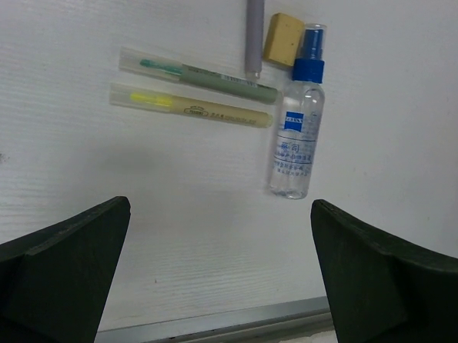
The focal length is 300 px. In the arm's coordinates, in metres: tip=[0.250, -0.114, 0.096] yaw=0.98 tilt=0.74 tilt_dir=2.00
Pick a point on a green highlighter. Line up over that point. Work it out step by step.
Green highlighter: at (134, 61)
Going straight down, the gripper lands at: (174, 165)
Offset right in the image ≈ -0.023 m
Offset up in the image ≈ 0.071 m
Image right, in the arm's axes = (cos(yaw), sin(yaw)) = (cos(0.98), sin(0.98)) = (0.557, 0.830)
Image up, in the arm's axes = (-sin(yaw), cos(yaw)) = (-0.830, 0.557)
Move = offset right × image right + offset up × image up = -0.023 × (0.557, 0.830) + 0.071 × (-0.830, 0.557) = (-0.072, 0.020) m
New position = tip + move = (0.250, -0.114) + (-0.072, 0.020) = (0.178, -0.094) m
Distance to move = √((-0.072)² + 0.020²) = 0.075 m
Lined up already (within 0.02 m)? 0.075 ≥ 0.02, so no
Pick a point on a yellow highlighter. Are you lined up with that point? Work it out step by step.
Yellow highlighter: at (125, 95)
Going straight down, the gripper lands at: (174, 165)
Offset right in the image ≈ -0.030 m
Offset up in the image ≈ 0.051 m
Image right, in the arm's axes = (cos(yaw), sin(yaw)) = (cos(0.98), sin(0.98)) = (0.557, 0.830)
Image up, in the arm's axes = (-sin(yaw), cos(yaw)) = (-0.830, 0.557)
Move = offset right × image right + offset up × image up = -0.030 × (0.557, 0.830) + 0.051 × (-0.830, 0.557) = (-0.059, 0.004) m
New position = tip + move = (0.250, -0.114) + (-0.059, 0.004) = (0.191, -0.110) m
Distance to move = √((-0.059)² + 0.004²) = 0.059 m
Lined up (within 0.02 m)? 0.059 ≥ 0.02, so no
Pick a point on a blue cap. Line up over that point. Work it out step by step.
Blue cap: at (308, 64)
Going straight down, the gripper lands at: (174, 165)
Offset right in the image ≈ 0.095 m
Offset up in the image ≈ 0.072 m
Image right, in the arm's axes = (cos(yaw), sin(yaw)) = (cos(0.98), sin(0.98)) = (0.557, 0.830)
Image up, in the arm's axes = (-sin(yaw), cos(yaw)) = (-0.830, 0.557)
Move = offset right × image right + offset up × image up = 0.095 × (0.557, 0.830) + 0.072 × (-0.830, 0.557) = (-0.007, 0.119) m
New position = tip + move = (0.250, -0.114) + (-0.007, 0.119) = (0.243, 0.005) m
Distance to move = √((-0.007)² + 0.119²) = 0.119 m
Lined up already (within 0.02 m)? 0.119 ≥ 0.02, so no
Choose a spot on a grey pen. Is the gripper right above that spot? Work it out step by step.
Grey pen: at (255, 8)
Going straight down, the gripper lands at: (174, 165)
Offset right in the image ≈ 0.058 m
Offset up in the image ≈ 0.107 m
Image right, in the arm's axes = (cos(yaw), sin(yaw)) = (cos(0.98), sin(0.98)) = (0.557, 0.830)
Image up, in the arm's axes = (-sin(yaw), cos(yaw)) = (-0.830, 0.557)
Move = offset right × image right + offset up × image up = 0.058 × (0.557, 0.830) + 0.107 × (-0.830, 0.557) = (-0.057, 0.108) m
New position = tip + move = (0.250, -0.114) + (-0.057, 0.108) = (0.193, -0.006) m
Distance to move = √((-0.057)² + 0.108²) = 0.122 m
Lined up (within 0.02 m)? 0.122 ≥ 0.02, so no
